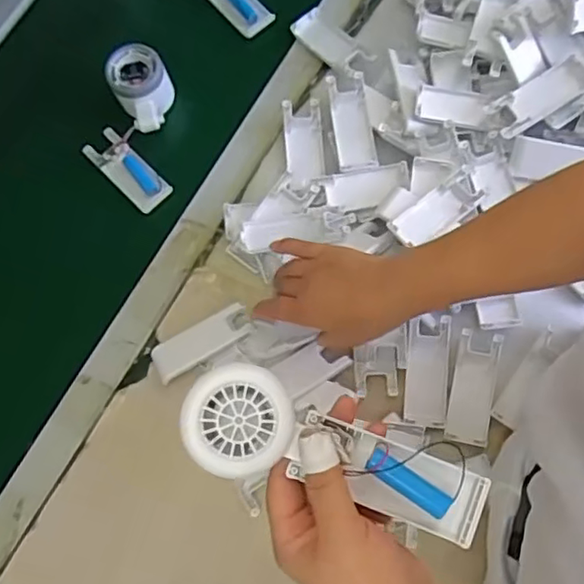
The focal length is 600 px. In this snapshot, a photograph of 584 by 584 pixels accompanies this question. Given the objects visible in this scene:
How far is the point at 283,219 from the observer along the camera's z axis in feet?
1.951

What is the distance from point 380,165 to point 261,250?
15.1 centimetres

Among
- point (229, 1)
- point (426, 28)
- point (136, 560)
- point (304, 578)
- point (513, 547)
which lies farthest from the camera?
point (229, 1)

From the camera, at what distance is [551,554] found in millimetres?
281

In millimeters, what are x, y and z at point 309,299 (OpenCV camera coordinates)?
(15, 7, 496)

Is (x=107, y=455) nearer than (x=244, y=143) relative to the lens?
Yes

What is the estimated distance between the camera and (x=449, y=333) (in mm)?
555

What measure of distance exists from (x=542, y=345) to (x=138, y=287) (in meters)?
0.402

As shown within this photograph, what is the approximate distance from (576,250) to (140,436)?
412 millimetres

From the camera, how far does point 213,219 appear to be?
2.067 feet

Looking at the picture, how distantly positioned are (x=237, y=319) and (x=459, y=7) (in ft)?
1.304

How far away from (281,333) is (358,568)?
286mm

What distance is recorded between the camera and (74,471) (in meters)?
0.567

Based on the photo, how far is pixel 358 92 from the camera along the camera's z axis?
0.625 meters

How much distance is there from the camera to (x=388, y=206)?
0.575m

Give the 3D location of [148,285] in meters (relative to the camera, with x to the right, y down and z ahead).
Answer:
(-0.144, -0.006, 0.620)

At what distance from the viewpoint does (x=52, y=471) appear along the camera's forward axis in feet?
1.863

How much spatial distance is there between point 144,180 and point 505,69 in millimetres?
385

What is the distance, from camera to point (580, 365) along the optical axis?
0.324 m

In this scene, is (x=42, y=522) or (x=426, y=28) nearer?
(x=42, y=522)

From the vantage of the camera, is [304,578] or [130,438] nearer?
[304,578]

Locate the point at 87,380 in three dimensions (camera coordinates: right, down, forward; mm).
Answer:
(-197, 87, 593)

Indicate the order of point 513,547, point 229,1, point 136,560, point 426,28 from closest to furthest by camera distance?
point 513,547 < point 136,560 < point 426,28 < point 229,1
